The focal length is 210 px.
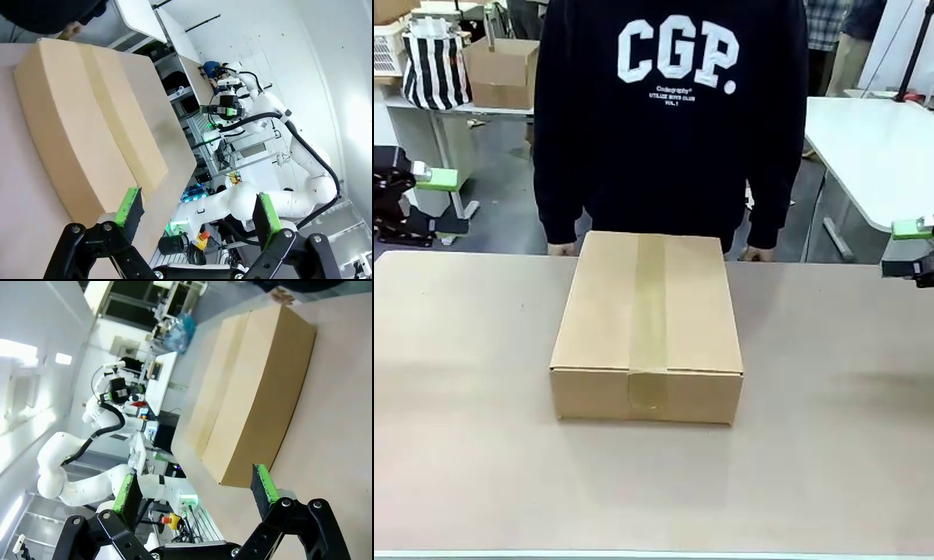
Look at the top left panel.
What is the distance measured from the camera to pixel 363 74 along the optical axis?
153.2cm

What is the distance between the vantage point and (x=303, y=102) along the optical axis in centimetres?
277.2

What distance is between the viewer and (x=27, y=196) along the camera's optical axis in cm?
26.8

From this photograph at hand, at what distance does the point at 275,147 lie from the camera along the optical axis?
3.08 meters

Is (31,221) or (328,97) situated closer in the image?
(31,221)

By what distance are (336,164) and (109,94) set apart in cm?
358.0

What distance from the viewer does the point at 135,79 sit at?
2.539 ft

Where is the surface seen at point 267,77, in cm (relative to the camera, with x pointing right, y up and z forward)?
(117.7, 96.0, 284.4)

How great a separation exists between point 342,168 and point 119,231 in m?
3.70

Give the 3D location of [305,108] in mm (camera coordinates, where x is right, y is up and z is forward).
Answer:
(1776, 503, 2793)

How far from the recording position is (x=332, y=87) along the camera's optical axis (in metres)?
2.40

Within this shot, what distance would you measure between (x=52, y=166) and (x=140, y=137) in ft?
0.70

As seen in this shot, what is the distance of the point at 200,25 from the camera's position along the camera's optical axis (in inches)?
113.85

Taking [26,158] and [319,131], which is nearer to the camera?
[26,158]

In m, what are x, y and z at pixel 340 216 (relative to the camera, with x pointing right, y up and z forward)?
(2.161, -1.028, 2.271)

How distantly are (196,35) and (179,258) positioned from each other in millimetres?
3030

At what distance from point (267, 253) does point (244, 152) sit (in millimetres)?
2633

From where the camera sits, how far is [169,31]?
66.00 inches

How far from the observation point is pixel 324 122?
2.74 m

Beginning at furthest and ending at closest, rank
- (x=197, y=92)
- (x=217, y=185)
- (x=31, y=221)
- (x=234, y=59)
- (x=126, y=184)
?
(x=234, y=59)
(x=217, y=185)
(x=197, y=92)
(x=126, y=184)
(x=31, y=221)

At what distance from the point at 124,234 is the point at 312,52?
132.74 inches

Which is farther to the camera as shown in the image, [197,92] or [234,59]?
[234,59]

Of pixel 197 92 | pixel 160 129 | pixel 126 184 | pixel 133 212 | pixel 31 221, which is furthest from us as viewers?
pixel 197 92
